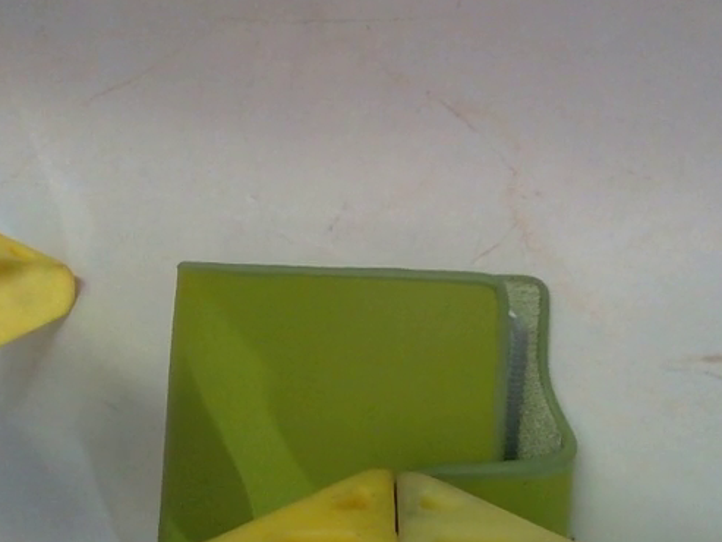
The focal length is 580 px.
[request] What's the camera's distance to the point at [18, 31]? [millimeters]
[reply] 194 mm
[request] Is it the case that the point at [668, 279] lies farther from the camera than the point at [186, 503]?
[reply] no
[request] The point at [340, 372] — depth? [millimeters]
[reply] 104 mm
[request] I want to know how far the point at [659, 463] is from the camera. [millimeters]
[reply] 89 mm
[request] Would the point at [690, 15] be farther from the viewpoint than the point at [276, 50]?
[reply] no
